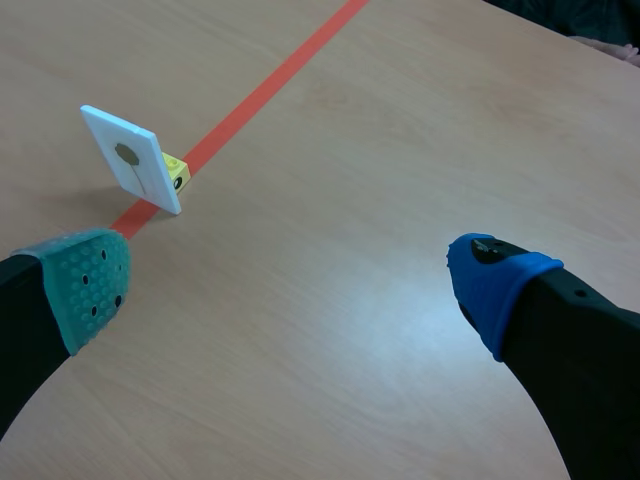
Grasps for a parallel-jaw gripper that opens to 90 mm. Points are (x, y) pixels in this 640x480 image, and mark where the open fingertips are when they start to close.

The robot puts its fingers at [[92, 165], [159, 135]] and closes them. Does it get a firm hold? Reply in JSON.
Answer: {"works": true}

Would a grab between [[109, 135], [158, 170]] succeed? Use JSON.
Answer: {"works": false, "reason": "too_narrow"}

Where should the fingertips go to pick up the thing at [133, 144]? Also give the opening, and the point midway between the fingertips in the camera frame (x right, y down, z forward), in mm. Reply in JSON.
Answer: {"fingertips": [[85, 170], [172, 134]], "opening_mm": 64, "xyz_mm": [-138, -61, 275]}

